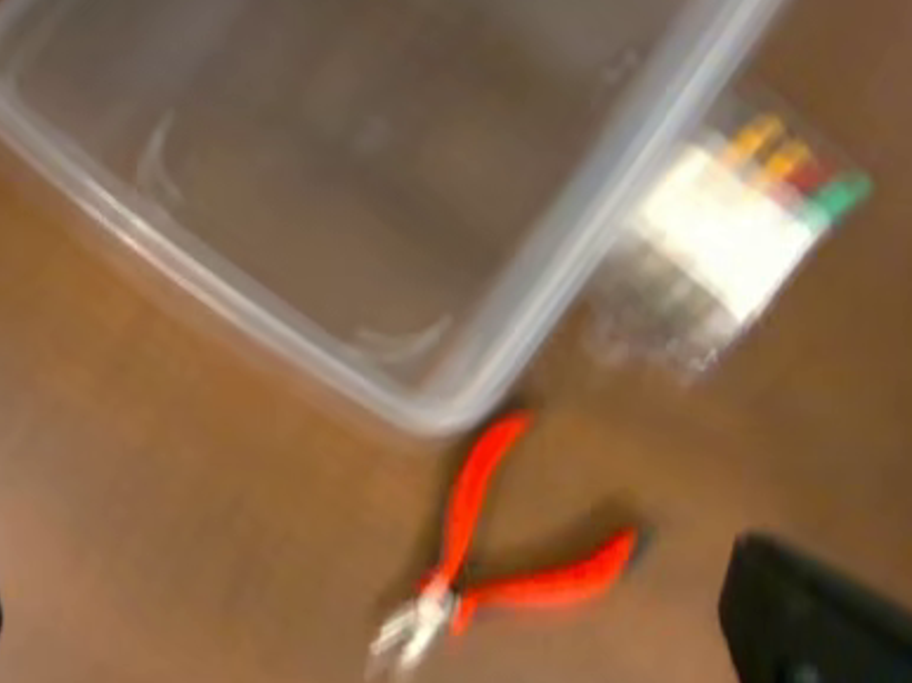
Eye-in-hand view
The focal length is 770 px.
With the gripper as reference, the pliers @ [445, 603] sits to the right.
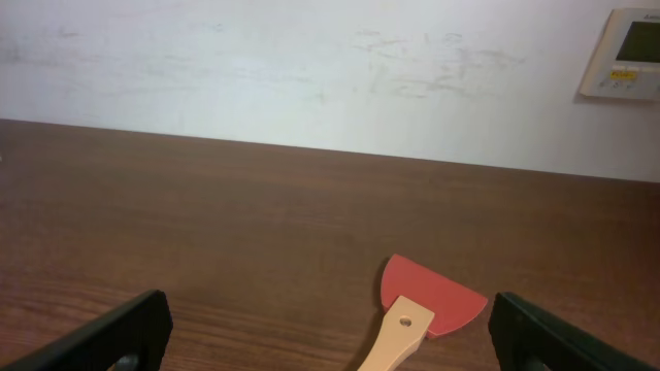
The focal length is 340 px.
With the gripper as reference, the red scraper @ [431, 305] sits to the right.
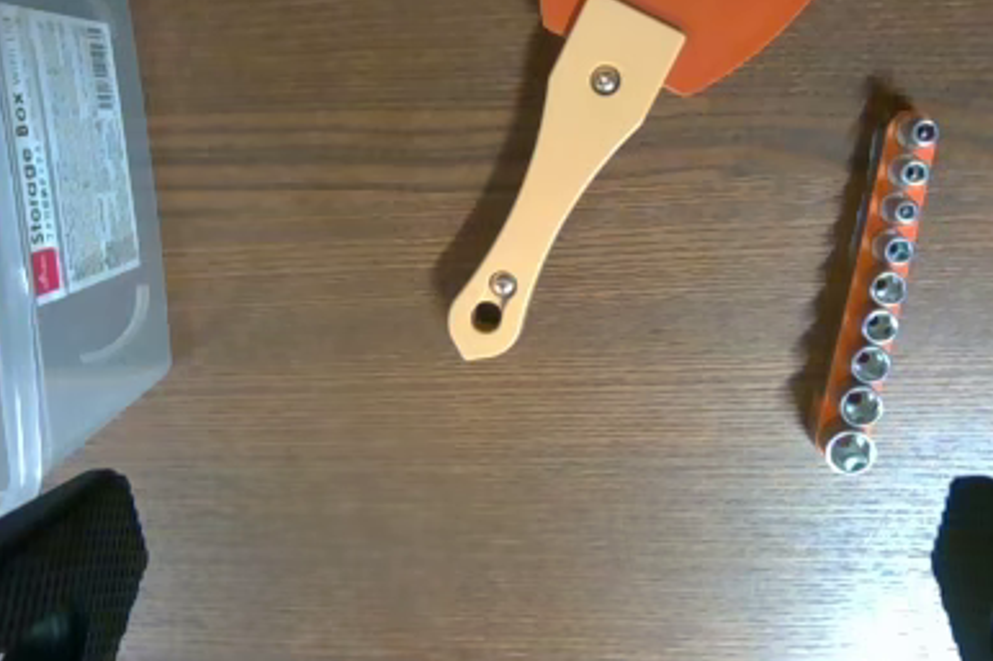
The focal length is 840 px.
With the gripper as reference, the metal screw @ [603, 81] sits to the right.
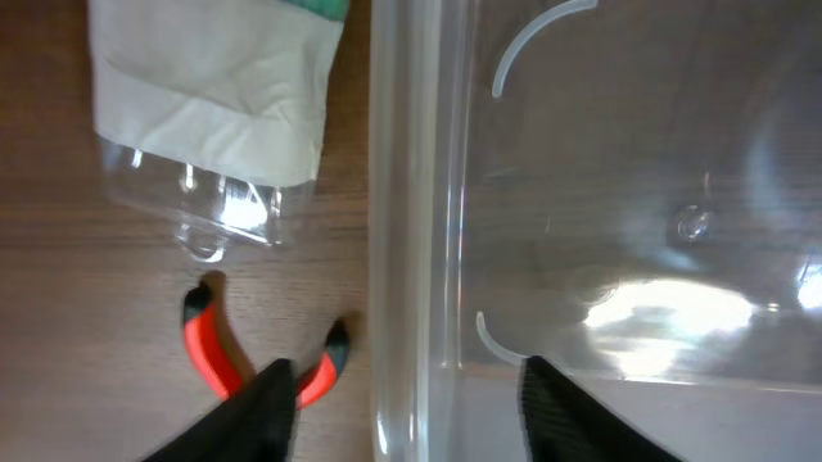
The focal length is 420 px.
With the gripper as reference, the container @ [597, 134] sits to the right.
